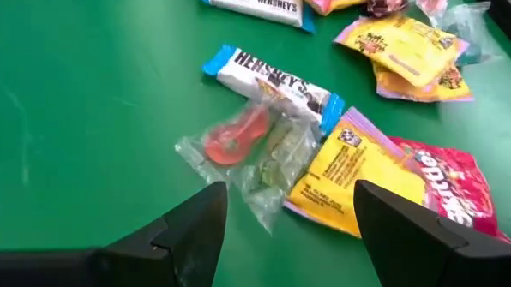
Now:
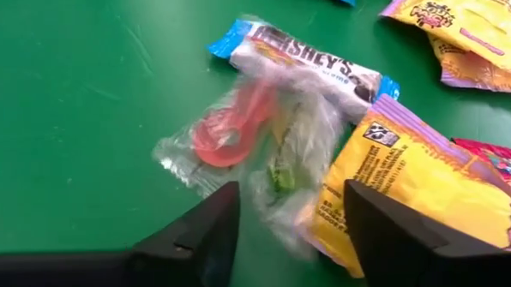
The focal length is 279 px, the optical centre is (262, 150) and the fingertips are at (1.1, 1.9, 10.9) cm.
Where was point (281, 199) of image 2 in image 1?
[261, 189]
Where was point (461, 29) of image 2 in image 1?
[390, 55]
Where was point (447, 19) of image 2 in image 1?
[381, 46]
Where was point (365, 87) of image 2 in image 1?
[316, 102]
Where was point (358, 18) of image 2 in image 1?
[317, 44]
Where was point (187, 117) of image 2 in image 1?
[192, 123]
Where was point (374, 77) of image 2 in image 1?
[323, 95]
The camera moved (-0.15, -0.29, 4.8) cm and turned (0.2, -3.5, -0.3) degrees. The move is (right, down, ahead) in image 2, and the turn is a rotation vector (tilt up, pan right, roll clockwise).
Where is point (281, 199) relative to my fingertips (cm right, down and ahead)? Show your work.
In image 1: (261, 189)
Lens distortion: small
Without the rotation = (261, 189) rotated by (-0.2, 3.5, 0.3) degrees = (278, 190)
Disparity in y = 190 - 199 = -9 px, too small to triangulate
Depth by eye ≈ 10.7 cm
Right of the camera = (x - centre x) × depth / focal length = (281 - 262) × 10.7 / 279 = 0.7 cm
Down from the camera = (y - centre y) × depth / focal length = (199 - 150) × 10.7 / 279 = 1.9 cm
Offset = (right, down, depth) - fingertips = (0.7, 1.9, 10.7) - (1.1, 1.9, 10.9) = (-0.4, 0.0, -0.2) cm
Would closing now pinch that exact spot? yes
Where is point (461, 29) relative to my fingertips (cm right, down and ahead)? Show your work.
In image 1: (390, 55)
Lens distortion: small
Without the rotation = (390, 55) rotated by (-0.2, 3.5, 0.3) degrees = (412, 54)
Disparity in x = 412 - 461 = -49 px
Pixels from centre = 412 - 262 = 150 px
Depth = (focal length × move right - pixels from centre × move ahead) / disparity = (279 × (-0.15) - 150 × 4.8) / (-49) = (-41.85 - 720) / (-49) = -761.85 / (-49) = 15.5 cm
Right of the camera ≈ 11.2 cm
Down from the camera ≈ -6.9 cm
Offset = (right, down, depth) - fingertips = (11.2, -6.9, 15.5) - (1.1, 1.9, 10.9) = (10.1, -8.8, 4.6) cm
Would closing now pinch that exact spot? no
